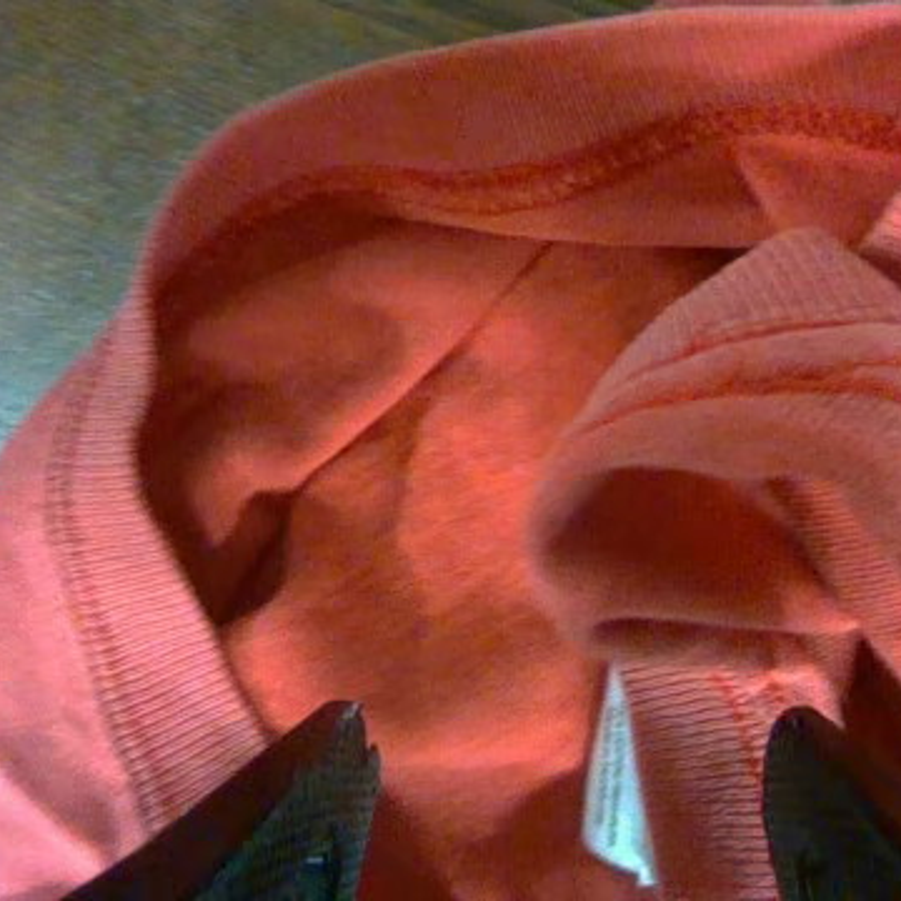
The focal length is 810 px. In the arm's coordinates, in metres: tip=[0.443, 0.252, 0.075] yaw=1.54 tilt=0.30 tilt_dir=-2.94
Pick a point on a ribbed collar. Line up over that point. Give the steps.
Ribbed collar: at (521, 173)
Going straight down, the gripper lands at: (594, 558)
Offset right in the picture ≈ -0.011 m
Offset up in the picture ≈ 0.075 m
Picture right, in the arm's axes = (cos(yaw), sin(yaw)) = (cos(1.54), sin(1.54)) = (0.031, 1.000)
Picture up, in the arm's axes = (-sin(yaw), cos(yaw)) = (-1.000, 0.031)
Move = offset right × picture right + offset up × picture up = -0.011 × (0.031, 1.000) + 0.075 × (-1.000, 0.031) = (-0.075, -0.009) m
New position = tip + move = (0.443, 0.252) + (-0.075, -0.009) = (0.368, 0.243) m
Distance to move = √((-0.075)² + (-0.009)²) = 0.076 m
Already lined up (within 0.02 m)? 0.076 ≥ 0.02, so no
